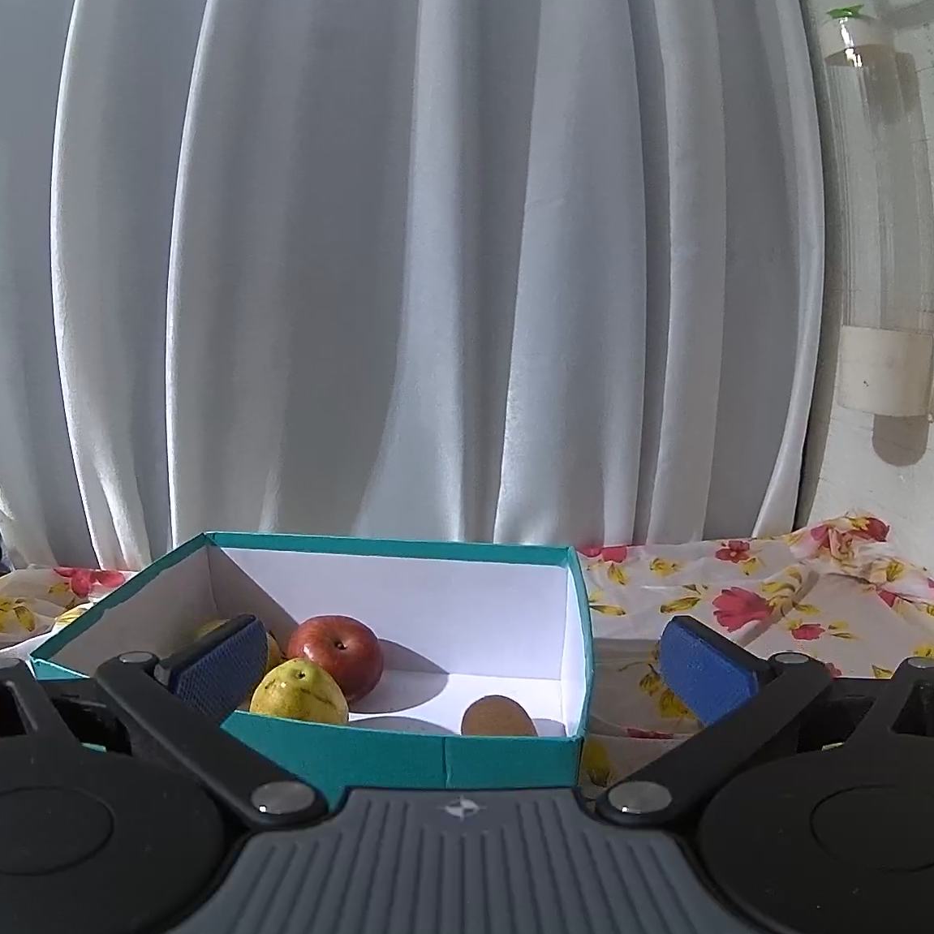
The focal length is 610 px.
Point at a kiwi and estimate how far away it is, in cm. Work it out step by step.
Location: (497, 719)
Endpoints: (462, 715), (528, 715)
Size in the image = 528 - 462 = 66 px
Physical size ~ 4.0 cm
Distance = focal length * physical size / size in the image = 610 * 4.0 / 66 = 37.0 cm
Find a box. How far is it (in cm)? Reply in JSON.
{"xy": [454, 758], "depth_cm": 22.0}
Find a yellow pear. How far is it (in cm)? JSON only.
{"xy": [300, 693], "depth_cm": 31.6}
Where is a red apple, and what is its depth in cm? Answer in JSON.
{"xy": [341, 652], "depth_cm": 39.2}
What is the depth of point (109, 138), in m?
0.448
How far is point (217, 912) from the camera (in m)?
0.038
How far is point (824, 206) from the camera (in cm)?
55.0
